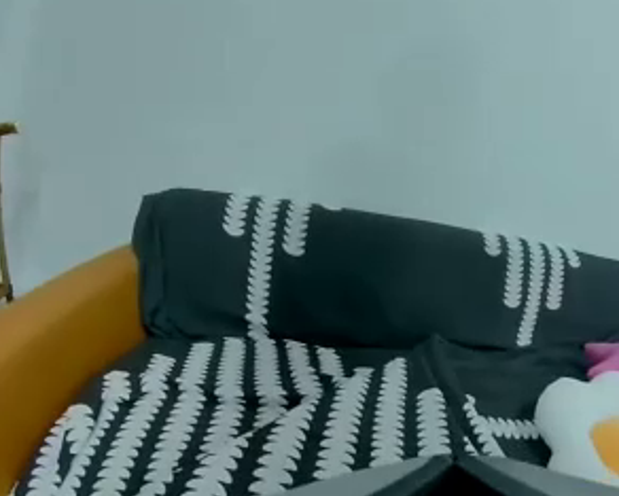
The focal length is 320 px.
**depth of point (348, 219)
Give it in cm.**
70.7 centimeters

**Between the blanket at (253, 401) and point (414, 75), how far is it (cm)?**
71.5 centimeters

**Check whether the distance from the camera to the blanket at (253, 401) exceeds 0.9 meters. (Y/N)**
N

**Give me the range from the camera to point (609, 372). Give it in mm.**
354 millimeters

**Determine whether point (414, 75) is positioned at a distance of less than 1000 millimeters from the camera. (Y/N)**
Y

